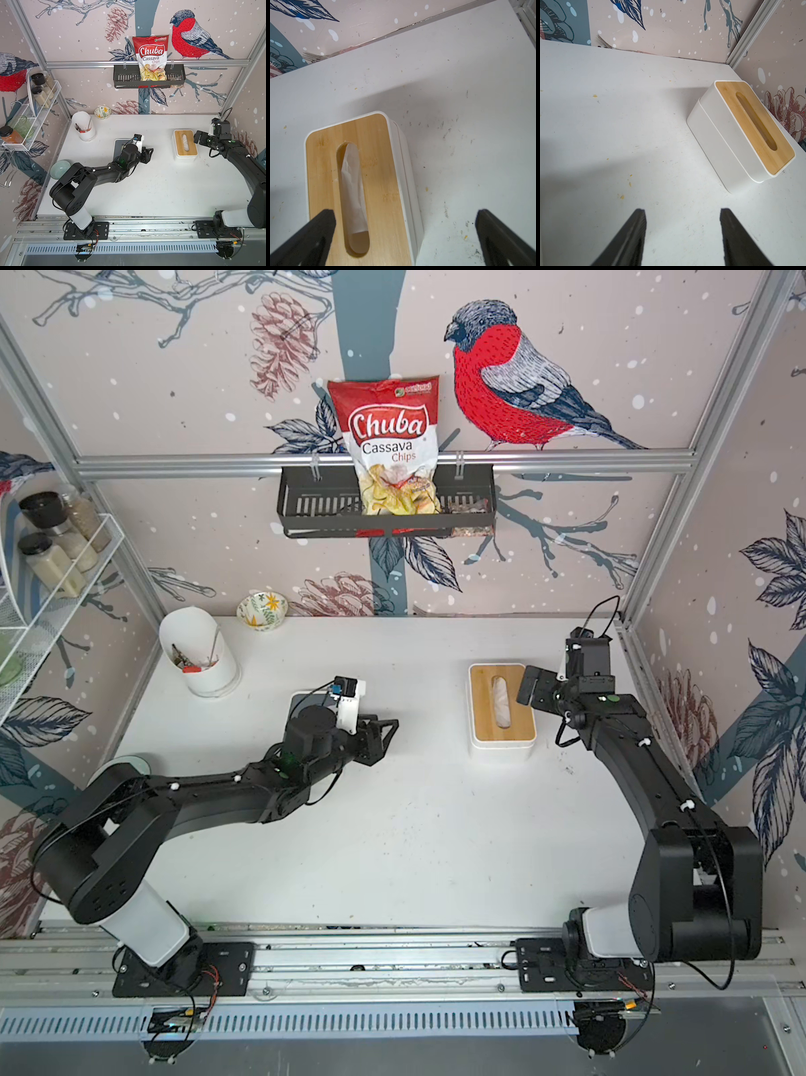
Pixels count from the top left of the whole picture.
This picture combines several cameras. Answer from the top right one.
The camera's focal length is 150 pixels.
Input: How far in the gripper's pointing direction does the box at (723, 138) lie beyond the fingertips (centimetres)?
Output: 16.5 centimetres
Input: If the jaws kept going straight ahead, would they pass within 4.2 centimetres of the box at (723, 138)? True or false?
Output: false
